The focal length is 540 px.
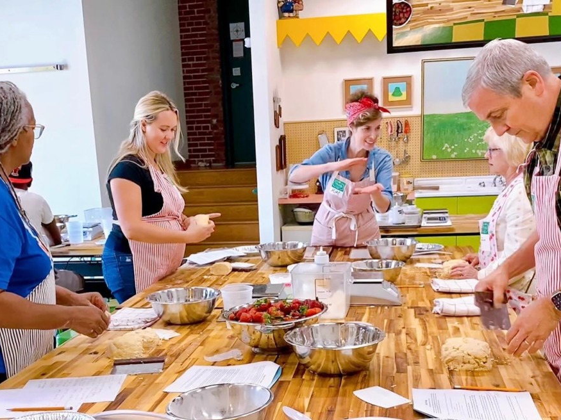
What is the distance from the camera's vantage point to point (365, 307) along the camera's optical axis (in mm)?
2168

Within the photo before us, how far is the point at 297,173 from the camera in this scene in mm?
3478

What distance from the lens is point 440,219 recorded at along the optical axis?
4.48m

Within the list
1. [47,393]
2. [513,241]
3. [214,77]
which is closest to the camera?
[47,393]

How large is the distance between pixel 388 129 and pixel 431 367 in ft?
15.9

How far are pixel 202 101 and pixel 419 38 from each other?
3626 millimetres

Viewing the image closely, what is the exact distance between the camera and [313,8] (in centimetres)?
607

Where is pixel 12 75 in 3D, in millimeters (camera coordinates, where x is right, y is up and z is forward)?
(-2752, 1379, 5504)

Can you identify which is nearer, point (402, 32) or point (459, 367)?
point (459, 367)

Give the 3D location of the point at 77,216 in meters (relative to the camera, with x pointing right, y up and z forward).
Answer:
(-2.11, -0.07, 5.60)

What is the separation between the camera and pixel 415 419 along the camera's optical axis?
126 cm

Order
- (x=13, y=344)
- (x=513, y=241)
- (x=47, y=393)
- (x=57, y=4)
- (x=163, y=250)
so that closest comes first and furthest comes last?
1. (x=47, y=393)
2. (x=13, y=344)
3. (x=513, y=241)
4. (x=163, y=250)
5. (x=57, y=4)

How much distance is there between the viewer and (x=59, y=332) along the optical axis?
10.7ft

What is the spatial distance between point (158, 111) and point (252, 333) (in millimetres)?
1526

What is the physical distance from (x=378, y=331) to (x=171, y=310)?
2.68 ft

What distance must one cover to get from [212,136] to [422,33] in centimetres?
366

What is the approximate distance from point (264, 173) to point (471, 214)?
6.69 ft

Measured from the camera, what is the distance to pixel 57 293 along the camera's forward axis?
2.06 meters

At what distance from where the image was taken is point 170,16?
7.75m

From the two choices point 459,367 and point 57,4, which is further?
point 57,4

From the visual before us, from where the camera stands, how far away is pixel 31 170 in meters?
3.92

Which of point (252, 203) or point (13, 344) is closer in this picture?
point (13, 344)

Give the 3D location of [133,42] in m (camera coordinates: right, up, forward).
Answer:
(-1.79, 2.04, 6.52)
